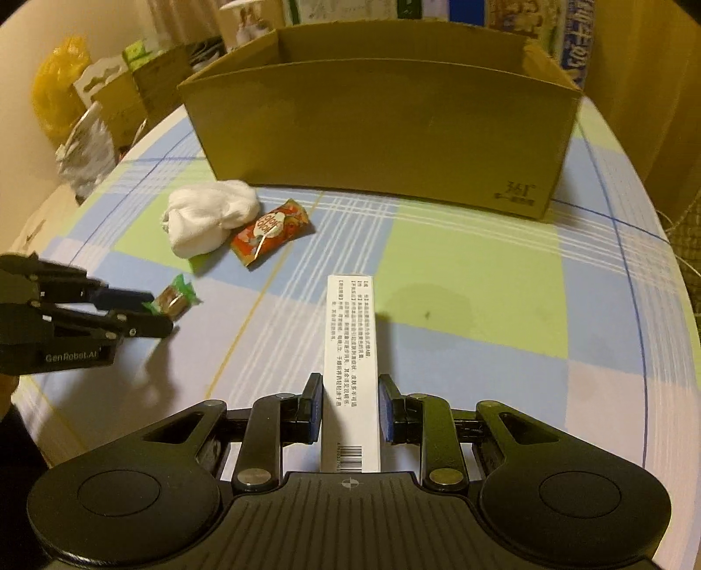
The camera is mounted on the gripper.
* **more remote of the spot at pixel <589, 229> and the long white medicine box at <351, 325>:** the spot at pixel <589, 229>
* **the spot at pixel <284, 208> distance from lens:** 10.3 in
* **estimated depth of the spot at pixel <276, 154>:** 10.6 in
* **depth order the spot at pixel <195, 312> vs the spot at pixel <288, 425> - farther:** the spot at pixel <195, 312>
* **extra depth of the spot at pixel <428, 38> over the candy at <175, 301>:** 2.5 in
* **distance camera to the cardboard box at <381, 132>:** 8.9 in
